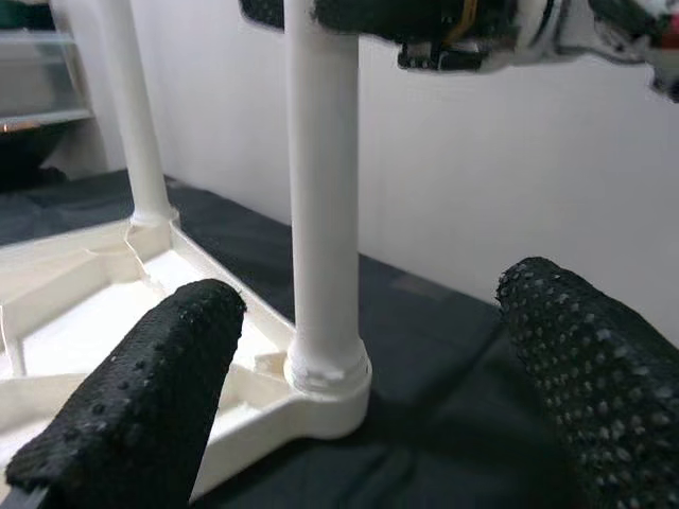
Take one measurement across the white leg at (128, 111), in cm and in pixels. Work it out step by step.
True size ≈ 3.8 cm
Endpoints: (117, 113), (149, 108)
Apparent size = √((149 − 117)² + (113 − 108)²) = 32 px
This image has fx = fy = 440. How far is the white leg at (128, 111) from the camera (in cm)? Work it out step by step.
Distance = focal length × true size ÷ apparent size = 440 × 3.8 ÷ 32 = 52.2 cm
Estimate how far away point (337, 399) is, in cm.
31.1
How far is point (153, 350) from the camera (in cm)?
6.7
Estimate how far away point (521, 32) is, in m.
0.228
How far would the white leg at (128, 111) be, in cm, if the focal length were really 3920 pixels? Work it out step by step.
Distance = focal length × true size ÷ apparent size = 3920 × 3.8 ÷ 32 = 465.5 cm
